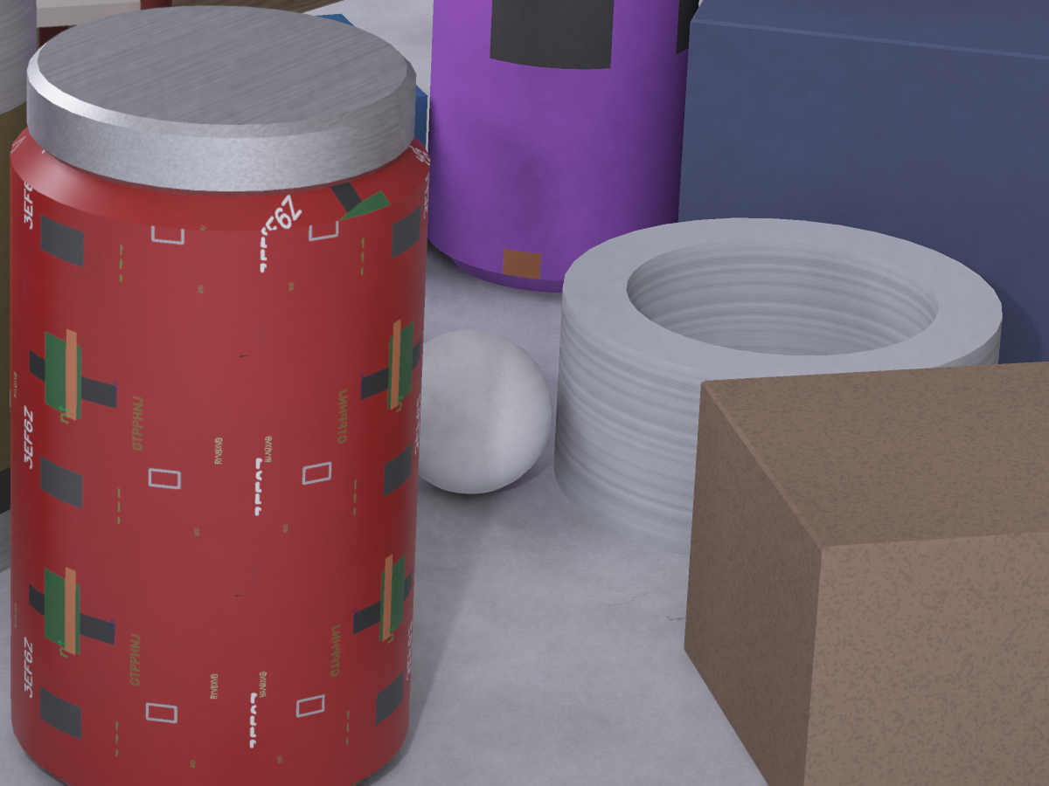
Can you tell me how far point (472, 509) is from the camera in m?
1.07

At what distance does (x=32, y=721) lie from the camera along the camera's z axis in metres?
0.93

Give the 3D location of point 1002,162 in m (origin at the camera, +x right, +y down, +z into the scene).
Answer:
(0.121, -0.059, 1.126)

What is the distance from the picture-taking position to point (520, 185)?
3.898 feet

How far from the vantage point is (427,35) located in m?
1.40

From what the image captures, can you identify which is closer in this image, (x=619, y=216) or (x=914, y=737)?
(x=914, y=737)

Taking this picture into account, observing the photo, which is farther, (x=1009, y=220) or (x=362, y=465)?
(x=1009, y=220)

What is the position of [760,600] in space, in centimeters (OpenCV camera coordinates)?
(5.0, 4.4, 94.4)

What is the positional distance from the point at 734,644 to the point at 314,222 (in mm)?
156

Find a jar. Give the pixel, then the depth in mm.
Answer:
[215, 399], 878 mm

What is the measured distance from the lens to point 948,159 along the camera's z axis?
112.8cm

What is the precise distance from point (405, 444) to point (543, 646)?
0.11m

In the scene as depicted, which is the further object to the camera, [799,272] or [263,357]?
[799,272]

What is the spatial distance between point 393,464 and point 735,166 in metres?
0.26

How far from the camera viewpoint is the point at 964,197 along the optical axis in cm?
113.1

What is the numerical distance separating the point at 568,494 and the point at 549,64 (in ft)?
0.48

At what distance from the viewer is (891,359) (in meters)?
1.04

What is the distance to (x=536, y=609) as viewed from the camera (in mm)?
1022
